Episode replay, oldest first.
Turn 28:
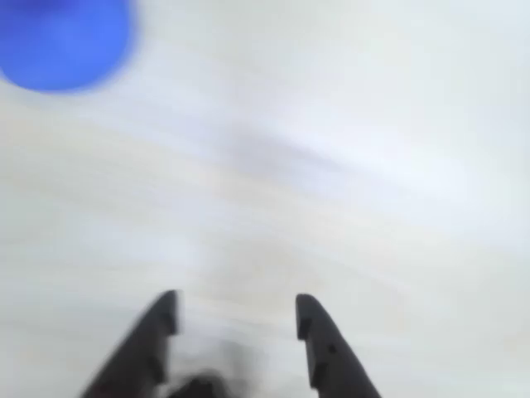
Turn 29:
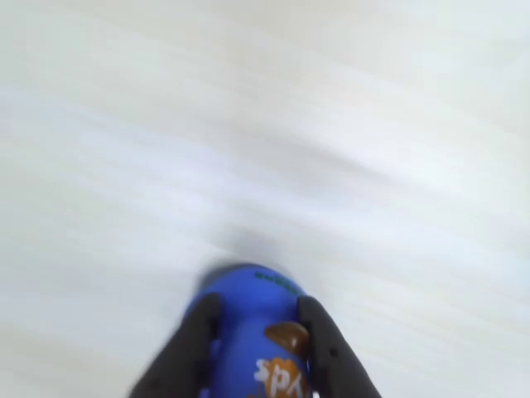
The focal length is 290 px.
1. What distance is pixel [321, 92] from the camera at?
roughly 4.6 inches
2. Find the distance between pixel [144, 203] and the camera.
roughly 4.9 inches
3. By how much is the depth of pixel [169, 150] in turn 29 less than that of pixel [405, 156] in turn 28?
1.5 inches
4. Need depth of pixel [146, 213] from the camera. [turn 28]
roughly 6.1 inches
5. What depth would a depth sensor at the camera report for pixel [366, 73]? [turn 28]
roughly 6.1 inches
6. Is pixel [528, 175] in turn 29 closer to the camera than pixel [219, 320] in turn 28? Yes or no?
yes
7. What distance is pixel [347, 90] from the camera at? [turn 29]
roughly 4.5 inches
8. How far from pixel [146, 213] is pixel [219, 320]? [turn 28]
roughly 2.8 inches
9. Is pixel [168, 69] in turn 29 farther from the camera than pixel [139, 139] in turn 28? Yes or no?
no
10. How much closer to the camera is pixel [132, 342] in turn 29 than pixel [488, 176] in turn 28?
1.2 inches
